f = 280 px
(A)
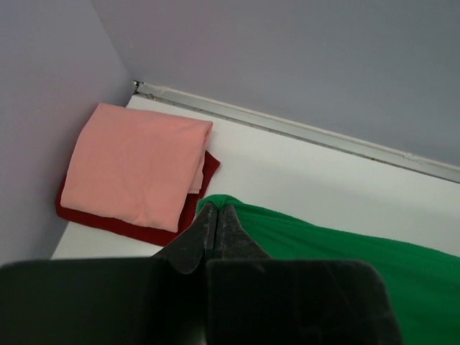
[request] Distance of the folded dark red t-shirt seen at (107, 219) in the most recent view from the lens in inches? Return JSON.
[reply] {"answer_in": 19.3}
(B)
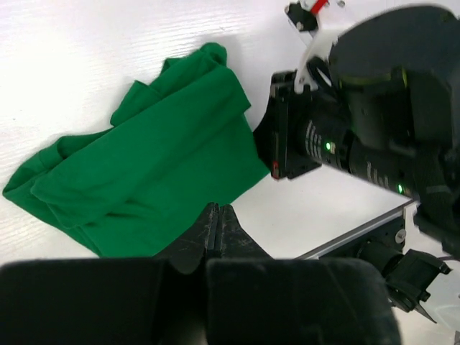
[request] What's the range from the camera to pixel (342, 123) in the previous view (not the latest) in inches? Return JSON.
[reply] {"answer_in": 21.5}
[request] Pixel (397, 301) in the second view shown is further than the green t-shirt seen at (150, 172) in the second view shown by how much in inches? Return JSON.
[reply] {"answer_in": 4.5}
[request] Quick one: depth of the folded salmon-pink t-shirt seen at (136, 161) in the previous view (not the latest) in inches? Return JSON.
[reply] {"answer_in": 19.3}
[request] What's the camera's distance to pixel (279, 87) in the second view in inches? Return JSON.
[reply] {"answer_in": 9.0}
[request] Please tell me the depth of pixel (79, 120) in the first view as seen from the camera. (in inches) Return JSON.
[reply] {"answer_in": 20.2}
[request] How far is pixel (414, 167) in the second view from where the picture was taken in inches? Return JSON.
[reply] {"answer_in": 6.3}
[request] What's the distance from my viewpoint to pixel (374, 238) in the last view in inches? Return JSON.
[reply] {"answer_in": 20.1}
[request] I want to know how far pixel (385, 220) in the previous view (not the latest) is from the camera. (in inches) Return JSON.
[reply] {"answer_in": 20.4}
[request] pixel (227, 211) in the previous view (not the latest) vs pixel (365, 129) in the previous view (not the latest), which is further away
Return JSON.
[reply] {"answer": "pixel (365, 129) in the previous view (not the latest)"}
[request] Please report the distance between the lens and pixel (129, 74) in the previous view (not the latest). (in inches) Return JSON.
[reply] {"answer_in": 24.6}
